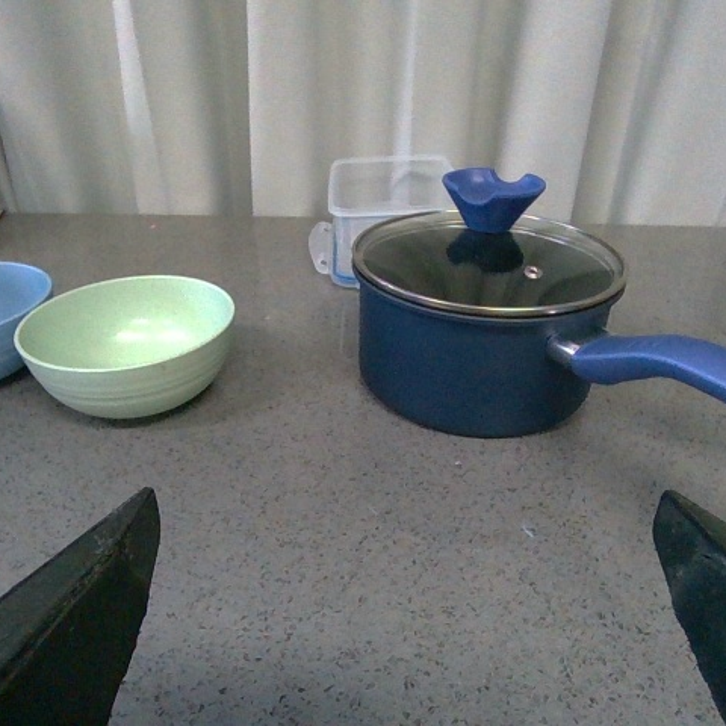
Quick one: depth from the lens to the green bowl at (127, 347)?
About 441 mm.
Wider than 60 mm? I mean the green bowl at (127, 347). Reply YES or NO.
YES.
